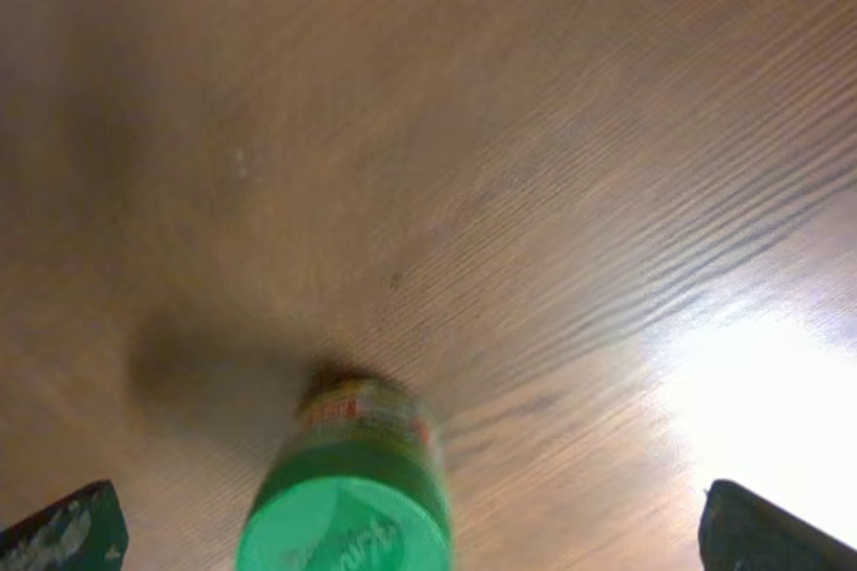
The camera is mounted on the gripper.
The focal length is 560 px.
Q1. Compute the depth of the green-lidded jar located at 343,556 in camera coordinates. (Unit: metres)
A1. 0.167

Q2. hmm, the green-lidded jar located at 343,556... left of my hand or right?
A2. left

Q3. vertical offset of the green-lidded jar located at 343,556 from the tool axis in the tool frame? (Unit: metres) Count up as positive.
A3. -0.067

